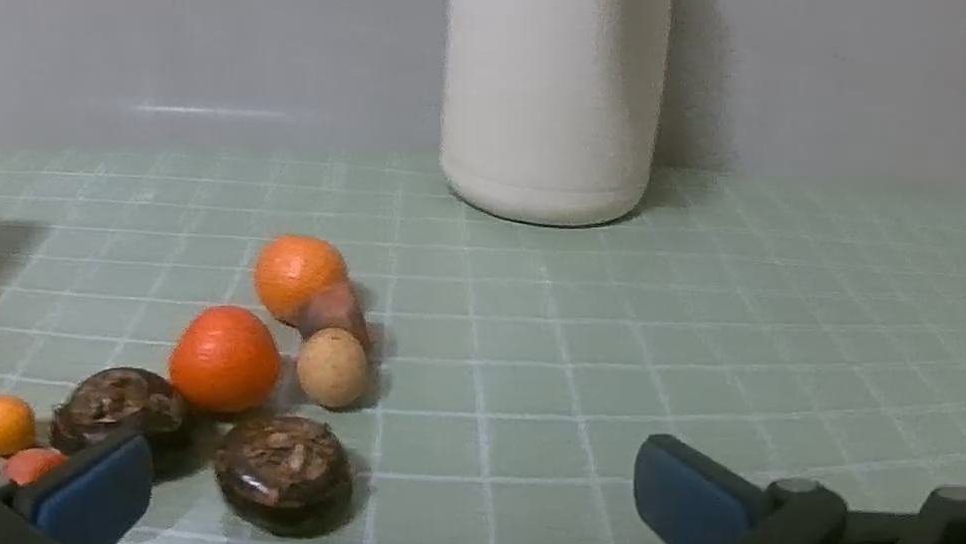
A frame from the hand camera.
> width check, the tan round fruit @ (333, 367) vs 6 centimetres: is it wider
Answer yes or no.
no
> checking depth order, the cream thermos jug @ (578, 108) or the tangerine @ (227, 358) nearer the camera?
the tangerine
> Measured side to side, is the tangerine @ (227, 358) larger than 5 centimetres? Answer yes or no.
no
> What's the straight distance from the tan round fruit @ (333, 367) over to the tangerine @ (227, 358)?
3.8 centimetres
